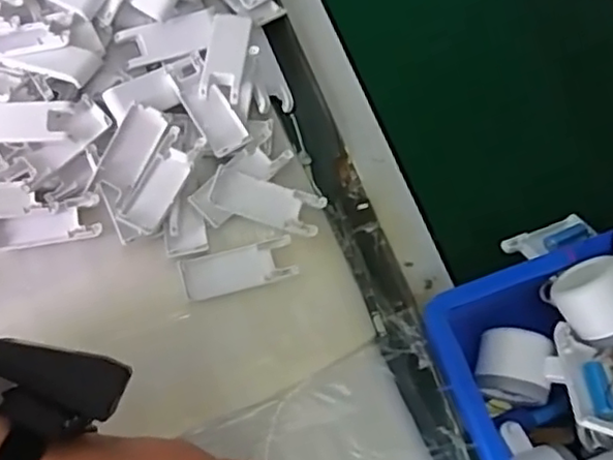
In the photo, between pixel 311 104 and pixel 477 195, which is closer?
pixel 311 104

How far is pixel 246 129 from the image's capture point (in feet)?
2.02

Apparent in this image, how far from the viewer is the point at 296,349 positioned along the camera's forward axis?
1.833 ft

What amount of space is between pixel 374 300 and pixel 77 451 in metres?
0.35

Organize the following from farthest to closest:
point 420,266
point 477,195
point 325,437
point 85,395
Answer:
point 477,195
point 420,266
point 325,437
point 85,395

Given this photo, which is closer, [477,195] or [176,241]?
[176,241]

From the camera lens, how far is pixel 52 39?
0.58 metres

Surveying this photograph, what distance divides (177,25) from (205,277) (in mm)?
254

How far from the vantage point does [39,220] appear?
0.57 m

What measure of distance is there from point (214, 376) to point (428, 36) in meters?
0.55

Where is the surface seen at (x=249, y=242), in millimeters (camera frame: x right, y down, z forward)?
(-54, 12, 584)

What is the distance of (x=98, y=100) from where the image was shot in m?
0.59

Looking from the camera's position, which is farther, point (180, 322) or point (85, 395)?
point (180, 322)

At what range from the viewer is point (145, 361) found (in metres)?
0.54

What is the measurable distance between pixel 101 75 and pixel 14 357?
37.1 cm

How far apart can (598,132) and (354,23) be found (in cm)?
33.2

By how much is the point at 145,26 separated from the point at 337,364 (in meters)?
0.37

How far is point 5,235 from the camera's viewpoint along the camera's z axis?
22.29 inches

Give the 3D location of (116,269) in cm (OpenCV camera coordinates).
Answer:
(-17.3, 3.6, 56.1)

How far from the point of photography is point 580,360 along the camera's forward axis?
0.51 metres

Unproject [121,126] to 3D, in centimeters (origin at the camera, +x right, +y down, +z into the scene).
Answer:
(-17.3, -9.5, 58.4)

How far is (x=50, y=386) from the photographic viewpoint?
0.998 feet

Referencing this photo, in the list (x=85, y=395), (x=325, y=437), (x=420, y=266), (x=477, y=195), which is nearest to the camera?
(x=85, y=395)
